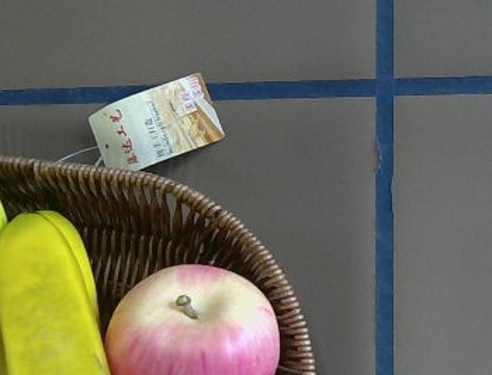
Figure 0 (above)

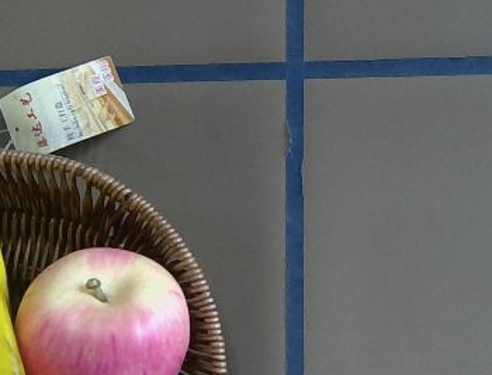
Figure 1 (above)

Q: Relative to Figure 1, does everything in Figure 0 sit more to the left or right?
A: right
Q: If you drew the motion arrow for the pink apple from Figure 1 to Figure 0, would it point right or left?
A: right
